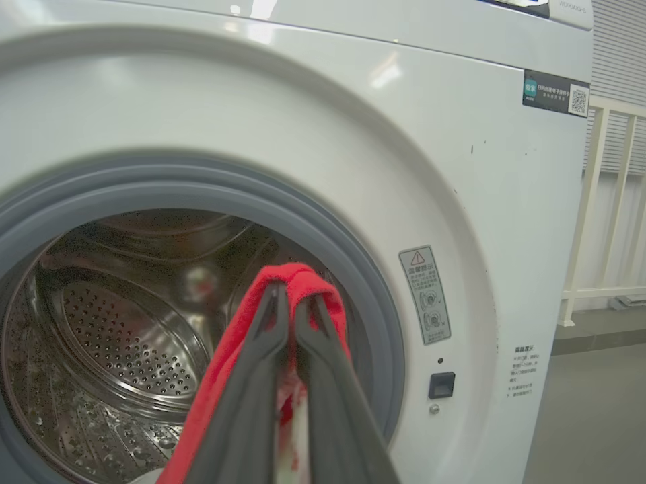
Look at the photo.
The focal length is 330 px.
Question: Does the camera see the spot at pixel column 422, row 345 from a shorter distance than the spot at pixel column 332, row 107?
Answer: No.

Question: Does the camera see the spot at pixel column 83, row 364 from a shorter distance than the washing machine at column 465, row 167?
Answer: No.

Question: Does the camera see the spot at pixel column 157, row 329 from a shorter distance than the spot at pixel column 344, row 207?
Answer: No.

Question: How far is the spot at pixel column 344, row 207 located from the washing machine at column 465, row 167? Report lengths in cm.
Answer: 7.9

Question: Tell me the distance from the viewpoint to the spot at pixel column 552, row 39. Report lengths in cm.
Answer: 22.1

